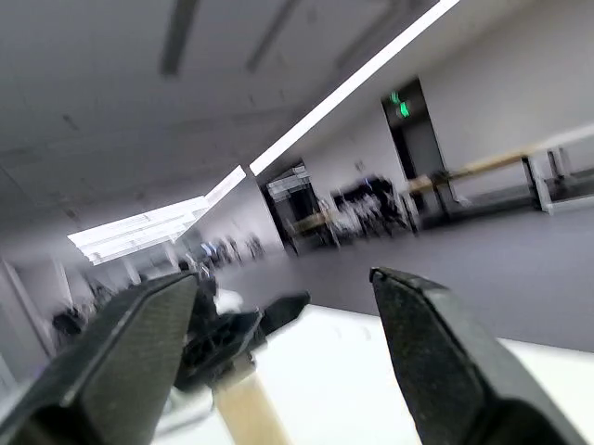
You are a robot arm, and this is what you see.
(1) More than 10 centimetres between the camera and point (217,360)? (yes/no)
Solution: yes
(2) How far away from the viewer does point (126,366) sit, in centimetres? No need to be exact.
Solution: ~6 centimetres
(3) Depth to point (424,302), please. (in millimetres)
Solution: ~67 millimetres
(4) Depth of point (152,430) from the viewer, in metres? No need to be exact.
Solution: ~0.07 metres
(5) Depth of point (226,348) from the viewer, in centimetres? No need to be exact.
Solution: ~22 centimetres
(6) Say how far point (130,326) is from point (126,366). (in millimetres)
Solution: ~8 millimetres
